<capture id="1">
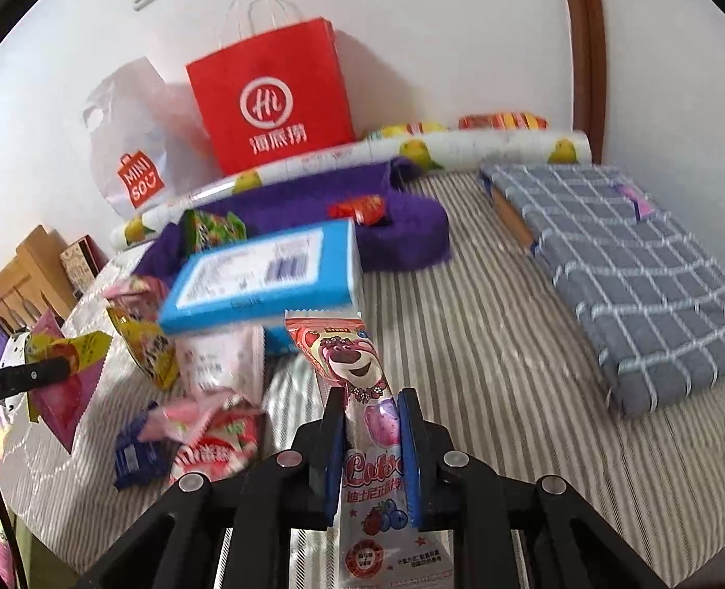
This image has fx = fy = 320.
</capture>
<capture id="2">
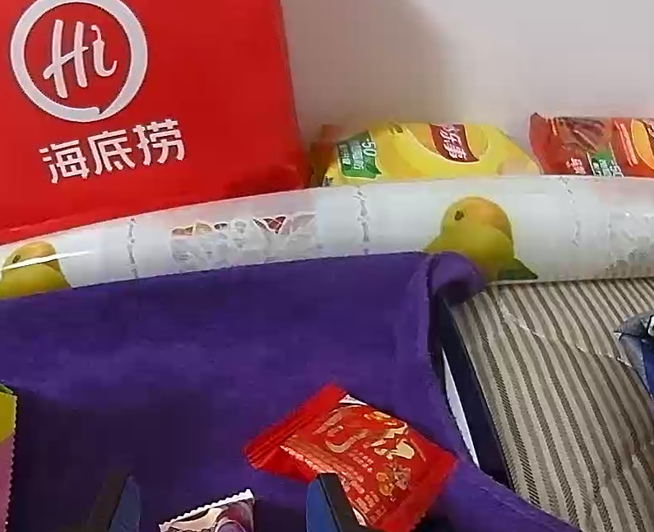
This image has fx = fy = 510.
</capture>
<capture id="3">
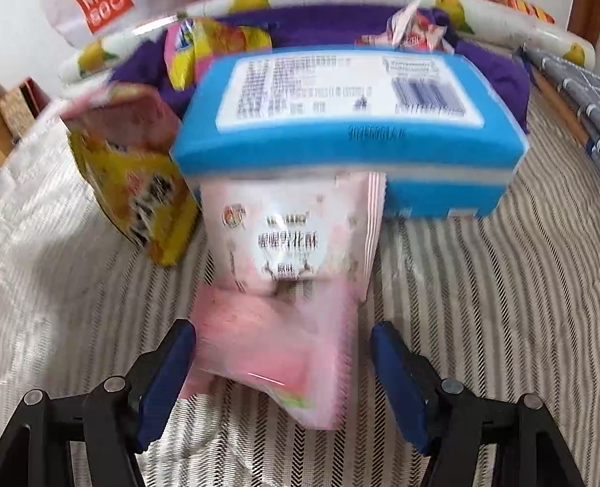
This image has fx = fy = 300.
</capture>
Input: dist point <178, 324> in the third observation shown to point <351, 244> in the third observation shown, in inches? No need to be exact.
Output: ~3 inches
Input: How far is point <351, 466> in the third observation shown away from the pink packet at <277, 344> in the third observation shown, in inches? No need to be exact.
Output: ~2 inches
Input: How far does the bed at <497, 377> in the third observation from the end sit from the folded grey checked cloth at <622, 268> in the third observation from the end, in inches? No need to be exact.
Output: I get 6 inches.
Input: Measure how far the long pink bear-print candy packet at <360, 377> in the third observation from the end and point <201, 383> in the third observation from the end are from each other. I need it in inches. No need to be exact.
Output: Roughly 6 inches.
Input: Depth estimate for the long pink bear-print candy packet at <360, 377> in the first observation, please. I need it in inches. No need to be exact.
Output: About 5 inches.
